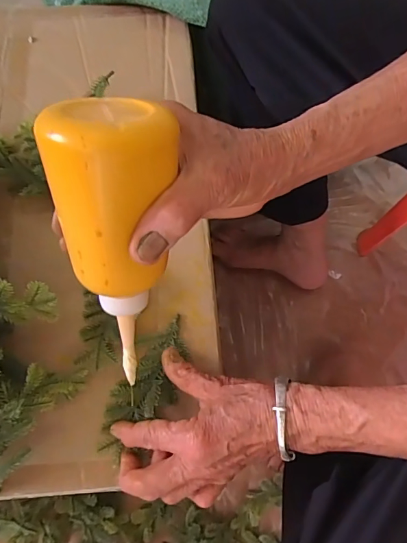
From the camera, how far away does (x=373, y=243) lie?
70.0 cm

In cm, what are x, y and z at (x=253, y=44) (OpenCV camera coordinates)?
(4.7, -21.3, 39.2)

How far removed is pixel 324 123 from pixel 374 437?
0.203 meters

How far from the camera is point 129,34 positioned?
0.508 metres

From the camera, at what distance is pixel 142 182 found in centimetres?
19.0

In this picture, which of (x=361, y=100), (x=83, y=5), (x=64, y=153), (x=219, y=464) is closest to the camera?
(x=64, y=153)

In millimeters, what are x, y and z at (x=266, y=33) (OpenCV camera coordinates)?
(58, -219, 383)

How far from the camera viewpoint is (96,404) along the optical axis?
0.354 metres

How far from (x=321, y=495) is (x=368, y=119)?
259 mm

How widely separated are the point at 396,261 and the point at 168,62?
1.677ft

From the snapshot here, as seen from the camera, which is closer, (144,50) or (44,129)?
(44,129)

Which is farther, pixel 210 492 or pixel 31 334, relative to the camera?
pixel 31 334

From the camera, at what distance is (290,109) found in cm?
41.7

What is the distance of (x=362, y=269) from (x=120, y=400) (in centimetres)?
52.7

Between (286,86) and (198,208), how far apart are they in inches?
10.38

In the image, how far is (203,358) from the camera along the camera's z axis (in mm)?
367

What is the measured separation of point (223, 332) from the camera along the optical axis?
2.258ft

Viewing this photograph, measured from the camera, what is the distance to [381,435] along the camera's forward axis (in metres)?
0.267

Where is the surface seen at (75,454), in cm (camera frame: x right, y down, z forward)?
(-10.4, 14.9, 33.8)

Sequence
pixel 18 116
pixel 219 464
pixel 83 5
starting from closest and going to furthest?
1. pixel 219 464
2. pixel 18 116
3. pixel 83 5

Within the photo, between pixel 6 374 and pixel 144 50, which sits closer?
pixel 6 374

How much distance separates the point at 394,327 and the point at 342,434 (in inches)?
18.45

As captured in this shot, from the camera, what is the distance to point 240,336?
68.9 centimetres
